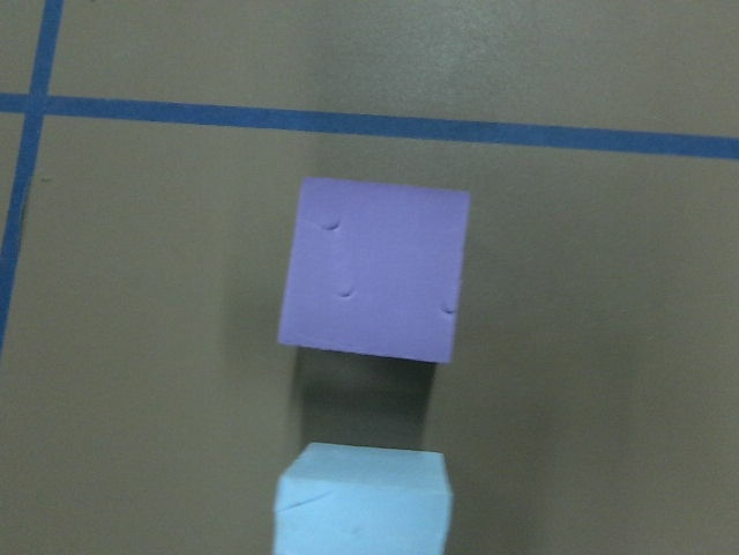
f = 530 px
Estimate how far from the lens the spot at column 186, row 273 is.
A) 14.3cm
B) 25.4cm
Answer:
B) 25.4cm
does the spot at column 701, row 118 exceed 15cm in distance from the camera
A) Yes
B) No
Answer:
A) Yes
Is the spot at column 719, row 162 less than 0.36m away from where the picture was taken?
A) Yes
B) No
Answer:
A) Yes
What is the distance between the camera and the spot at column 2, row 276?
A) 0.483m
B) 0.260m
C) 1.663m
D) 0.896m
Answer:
B) 0.260m
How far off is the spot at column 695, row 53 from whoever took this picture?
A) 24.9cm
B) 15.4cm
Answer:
A) 24.9cm
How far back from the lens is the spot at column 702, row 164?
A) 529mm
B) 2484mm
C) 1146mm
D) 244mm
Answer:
D) 244mm
